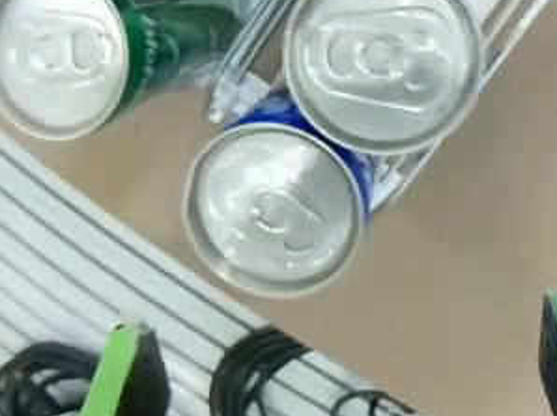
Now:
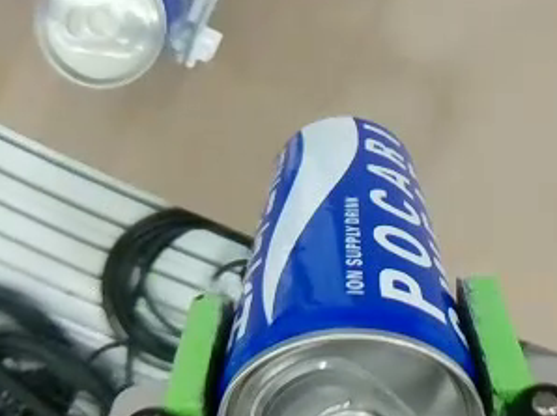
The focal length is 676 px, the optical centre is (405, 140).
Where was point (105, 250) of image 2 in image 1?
[223, 348]
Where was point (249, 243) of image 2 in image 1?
hidden
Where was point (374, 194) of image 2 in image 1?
out of view
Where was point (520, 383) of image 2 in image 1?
on the gripper
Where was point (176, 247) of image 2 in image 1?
[305, 361]
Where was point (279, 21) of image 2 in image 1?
[480, 175]
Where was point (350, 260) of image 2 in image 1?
out of view
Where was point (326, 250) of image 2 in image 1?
out of view
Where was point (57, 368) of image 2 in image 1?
out of view
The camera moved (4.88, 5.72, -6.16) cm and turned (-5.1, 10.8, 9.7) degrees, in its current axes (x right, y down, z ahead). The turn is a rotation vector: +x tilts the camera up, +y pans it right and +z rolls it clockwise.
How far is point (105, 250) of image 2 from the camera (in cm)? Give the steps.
Same point in image 1: (223, 348)
Lens distortion: too large to triangulate
Estimated depth ≈ 56.2 cm
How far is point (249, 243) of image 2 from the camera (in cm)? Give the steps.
Same point in image 1: hidden, so can't triangulate
Estimated depth ≈ 57.5 cm
